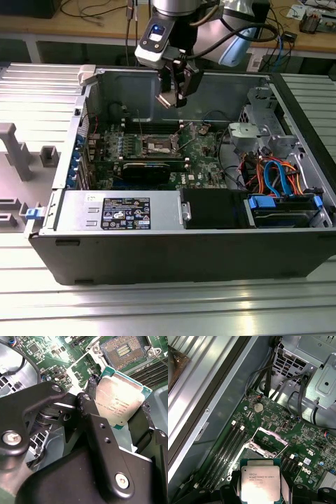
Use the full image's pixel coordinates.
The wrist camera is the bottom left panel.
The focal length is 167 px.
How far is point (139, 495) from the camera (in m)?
0.070
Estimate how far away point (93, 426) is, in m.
0.084
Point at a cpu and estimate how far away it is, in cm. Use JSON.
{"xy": [118, 403], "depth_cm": 14.7}
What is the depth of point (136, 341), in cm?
25.0
